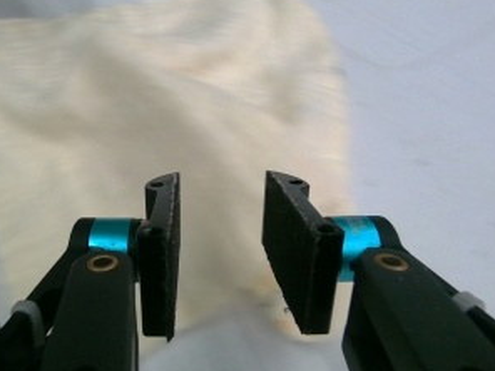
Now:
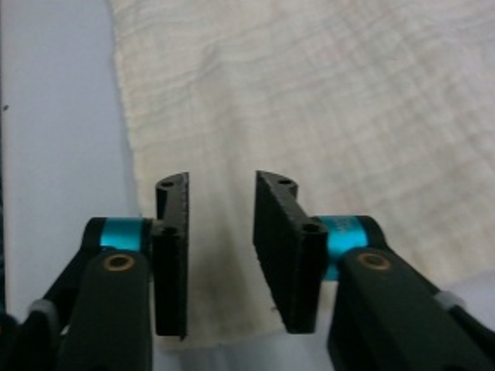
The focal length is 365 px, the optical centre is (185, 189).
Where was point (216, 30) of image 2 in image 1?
[122, 107]
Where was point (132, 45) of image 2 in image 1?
[59, 126]
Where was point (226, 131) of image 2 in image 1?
[142, 181]
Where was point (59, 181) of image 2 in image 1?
[20, 240]
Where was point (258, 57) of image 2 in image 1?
[156, 124]
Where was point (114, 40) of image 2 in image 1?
[43, 123]
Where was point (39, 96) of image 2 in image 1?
out of view
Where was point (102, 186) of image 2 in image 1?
[56, 237]
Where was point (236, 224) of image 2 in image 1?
hidden
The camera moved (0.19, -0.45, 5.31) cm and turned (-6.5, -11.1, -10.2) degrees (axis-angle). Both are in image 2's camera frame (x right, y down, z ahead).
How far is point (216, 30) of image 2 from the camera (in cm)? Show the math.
In image 1: (122, 107)
Lens distortion: small
Without the rotation = (122, 107) rotated by (6.5, 11.1, 10.2) degrees = (212, 60)
Disparity in y = 60 - 30 = 30 px
Pixels from centre = 60 - 189 = -129 px
Depth = (focal length * move down - pixels from centre * move ahead) / disparity = (365 * (-0.45) - (-129) * 5.31) / 30 = (-164.25 - (-684.99)) / 30 = 520.74 / 30 = 17.4 cm
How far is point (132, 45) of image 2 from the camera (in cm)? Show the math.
In image 1: (59, 126)
Lens distortion: small
Without the rotation = (59, 126) rotated by (6.5, 11.1, 10.2) degrees = (148, 71)
Disparity in y = 71 - 45 = 26 px
Pixels from centre = 71 - 189 = -118 px
Depth = (focal length * move down - pixels from centre * move ahead) / disparity = (365 * (-0.45) - (-118) * 5.31) / 26 = (-164.25 - (-626.58)) / 26 = 462.33 / 26 = 17.8 cm
